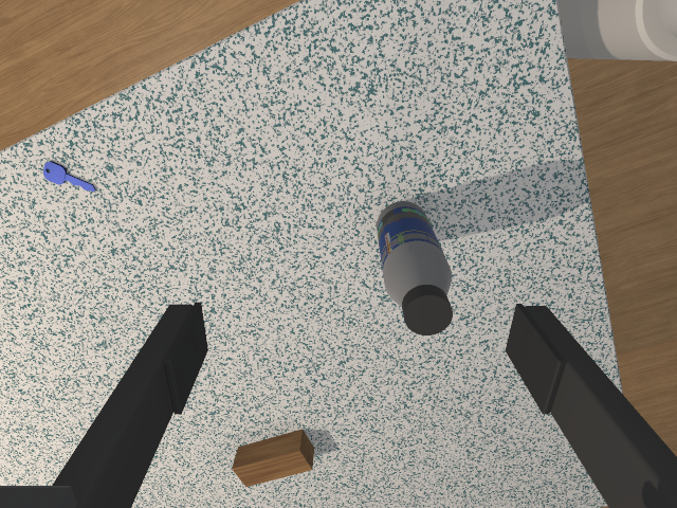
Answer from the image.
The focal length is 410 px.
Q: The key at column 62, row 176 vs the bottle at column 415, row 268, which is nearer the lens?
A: bottle
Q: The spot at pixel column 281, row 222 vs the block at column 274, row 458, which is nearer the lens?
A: spot at pixel column 281, row 222
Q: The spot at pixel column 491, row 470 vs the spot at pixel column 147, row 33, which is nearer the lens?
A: spot at pixel column 491, row 470
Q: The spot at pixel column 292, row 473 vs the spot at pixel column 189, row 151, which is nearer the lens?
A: spot at pixel column 189, row 151
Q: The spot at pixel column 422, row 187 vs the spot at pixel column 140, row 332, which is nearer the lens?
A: spot at pixel column 422, row 187
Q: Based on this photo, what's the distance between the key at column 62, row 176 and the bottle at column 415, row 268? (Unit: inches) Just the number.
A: 12.9
